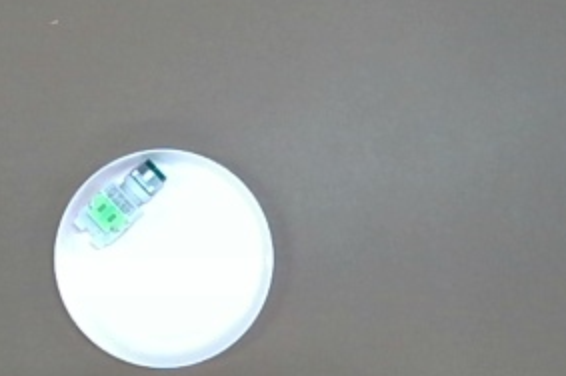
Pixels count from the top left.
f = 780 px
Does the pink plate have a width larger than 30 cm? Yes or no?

no

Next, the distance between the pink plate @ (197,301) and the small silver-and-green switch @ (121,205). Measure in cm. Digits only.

10.4

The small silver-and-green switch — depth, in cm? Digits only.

64.3

